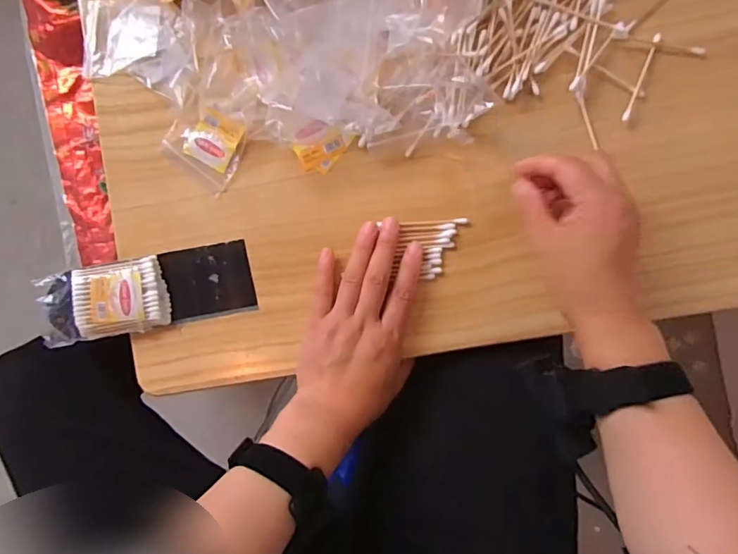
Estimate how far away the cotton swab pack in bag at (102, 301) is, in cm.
42.1
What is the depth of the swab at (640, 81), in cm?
38.2
